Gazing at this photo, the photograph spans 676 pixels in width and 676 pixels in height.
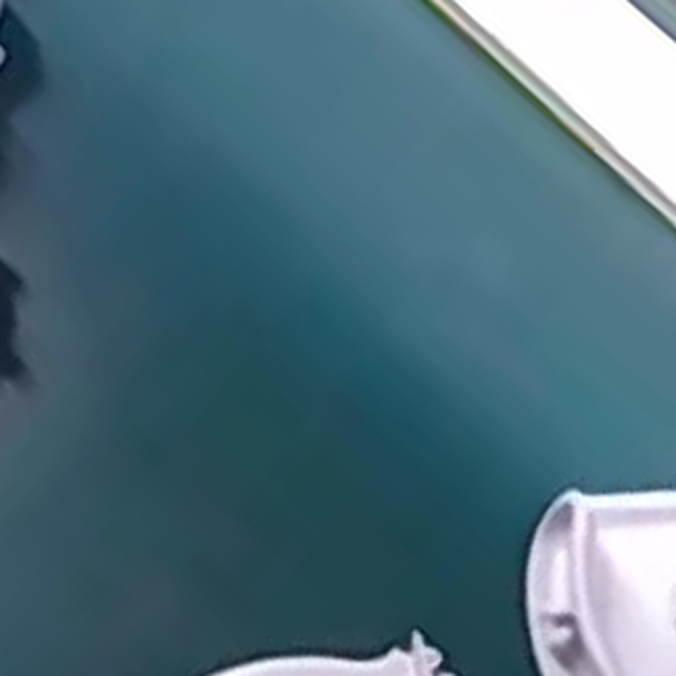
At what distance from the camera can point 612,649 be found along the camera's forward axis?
0.374m

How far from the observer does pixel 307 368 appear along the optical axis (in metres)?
0.424

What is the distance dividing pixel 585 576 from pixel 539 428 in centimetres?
5.3

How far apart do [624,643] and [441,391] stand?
84mm

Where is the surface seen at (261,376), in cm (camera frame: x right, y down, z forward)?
(-1.9, 1.0, 42.0)

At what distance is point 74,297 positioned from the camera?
1.394ft

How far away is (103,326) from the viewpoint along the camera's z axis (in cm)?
42.2

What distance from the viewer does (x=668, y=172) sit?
49.6 cm

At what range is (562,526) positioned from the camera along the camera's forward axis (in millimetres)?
387

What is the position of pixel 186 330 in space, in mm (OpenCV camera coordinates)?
(-38, -2, 425)

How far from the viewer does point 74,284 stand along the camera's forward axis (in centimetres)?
42.8

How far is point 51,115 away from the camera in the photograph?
1.471 ft

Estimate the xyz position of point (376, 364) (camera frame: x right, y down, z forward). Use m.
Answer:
(0.010, 0.007, 0.426)

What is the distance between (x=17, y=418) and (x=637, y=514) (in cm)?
15.0

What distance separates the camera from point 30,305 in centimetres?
41.9
